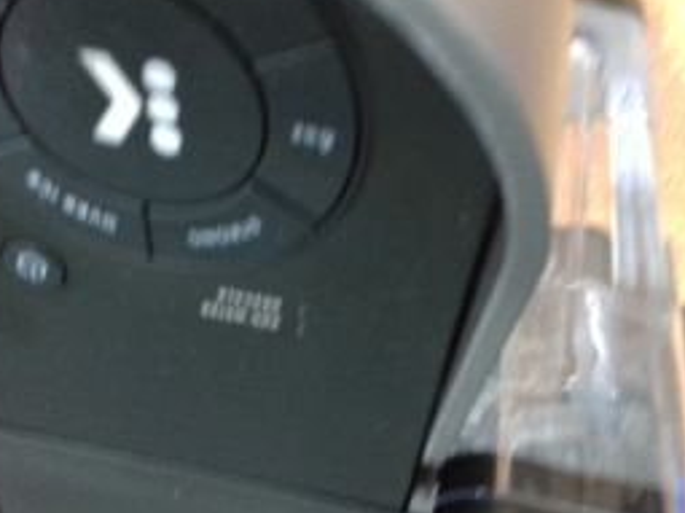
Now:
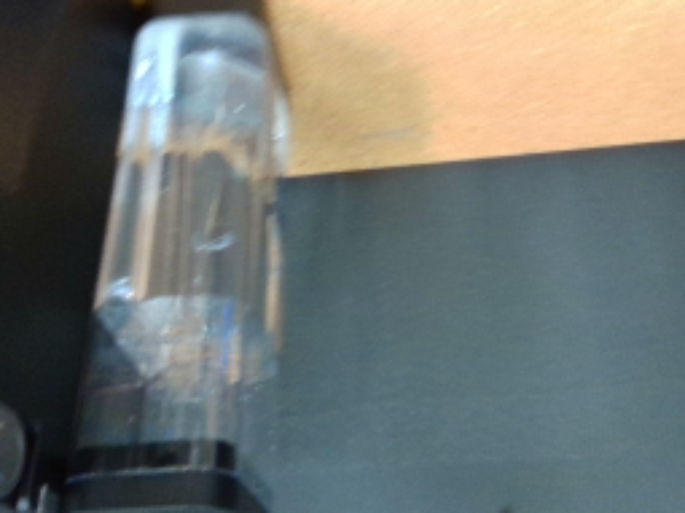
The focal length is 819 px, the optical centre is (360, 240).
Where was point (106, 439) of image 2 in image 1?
[500, 449]
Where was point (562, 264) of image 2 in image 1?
out of view
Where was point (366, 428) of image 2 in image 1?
out of view
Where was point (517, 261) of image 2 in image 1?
out of view
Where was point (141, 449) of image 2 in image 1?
[572, 478]
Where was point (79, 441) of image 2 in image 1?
[452, 442]
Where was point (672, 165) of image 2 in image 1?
out of view
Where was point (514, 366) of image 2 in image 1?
out of view
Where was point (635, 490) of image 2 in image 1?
out of view
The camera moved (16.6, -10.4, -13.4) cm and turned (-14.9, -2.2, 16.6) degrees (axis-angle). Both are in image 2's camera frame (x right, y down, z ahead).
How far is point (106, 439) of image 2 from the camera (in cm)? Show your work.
In image 1: (500, 449)
Lens distortion: small
Without the rotation = (500, 449) rotated by (14.9, 2.2, -16.6) degrees = (551, 183)
Shift in x = 551 − 106 = 445 px
Pixels from centre = 551 − 360 = 191 px
Depth = (focal length × move right − pixels from centre × move ahead) / shift = (819 × 16.6 − 191 × (-13.4)) / 445 = (13595.4 − (-2559.4)) / 445 = 16154.8 / 445 = 36.3 cm
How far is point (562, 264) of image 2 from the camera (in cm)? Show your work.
In image 1: out of view, so can't triangulate
Depth by eye ≈ 61.0 cm
